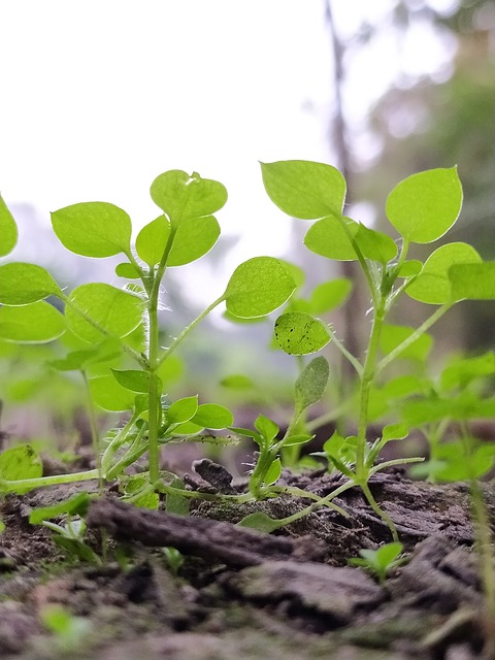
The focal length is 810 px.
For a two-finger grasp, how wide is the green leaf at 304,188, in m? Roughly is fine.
Around 0.01 meters.
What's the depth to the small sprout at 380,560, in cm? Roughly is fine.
Around 13 centimeters.
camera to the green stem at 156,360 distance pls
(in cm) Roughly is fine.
Around 15 centimeters.
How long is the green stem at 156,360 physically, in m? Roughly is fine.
Around 0.05 meters.
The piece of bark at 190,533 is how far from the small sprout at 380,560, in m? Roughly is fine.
Around 0.03 meters.
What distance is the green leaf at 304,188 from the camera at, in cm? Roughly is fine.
Around 15 centimeters.
